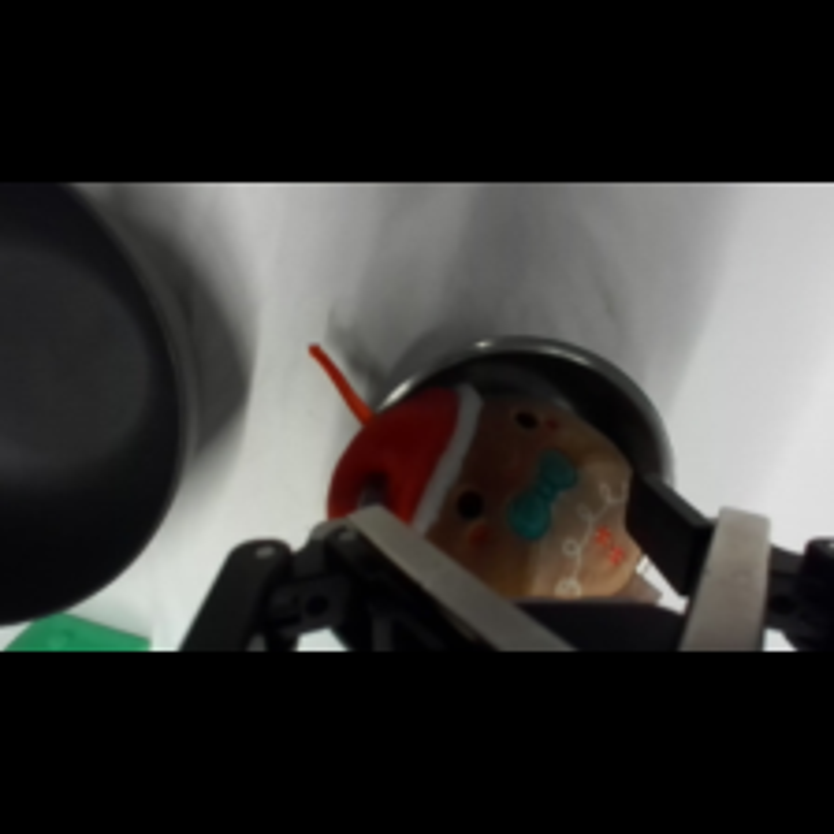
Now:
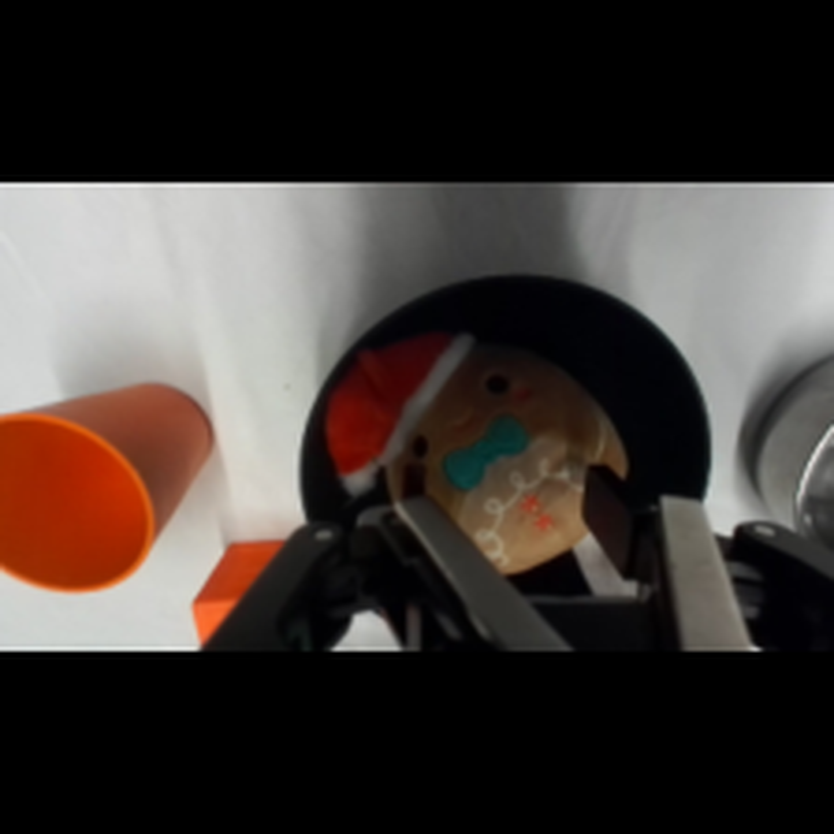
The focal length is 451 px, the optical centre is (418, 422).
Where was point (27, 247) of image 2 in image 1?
out of view
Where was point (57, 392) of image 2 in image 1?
out of view
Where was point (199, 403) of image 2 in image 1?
out of view
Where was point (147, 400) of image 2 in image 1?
out of view
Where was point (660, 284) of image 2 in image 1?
[276, 237]
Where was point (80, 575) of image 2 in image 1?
out of view
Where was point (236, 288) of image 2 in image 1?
out of view
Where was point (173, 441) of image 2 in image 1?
out of view
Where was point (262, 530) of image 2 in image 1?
out of view
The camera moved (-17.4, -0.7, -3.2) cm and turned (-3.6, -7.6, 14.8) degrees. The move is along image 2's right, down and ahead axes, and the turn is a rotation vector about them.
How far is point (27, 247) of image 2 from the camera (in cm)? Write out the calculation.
In image 1: out of view, so can't triangulate
Estimated depth ≈ 21.7 cm
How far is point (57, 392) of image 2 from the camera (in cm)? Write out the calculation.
In image 1: out of view, so can't triangulate
Estimated depth ≈ 24.0 cm
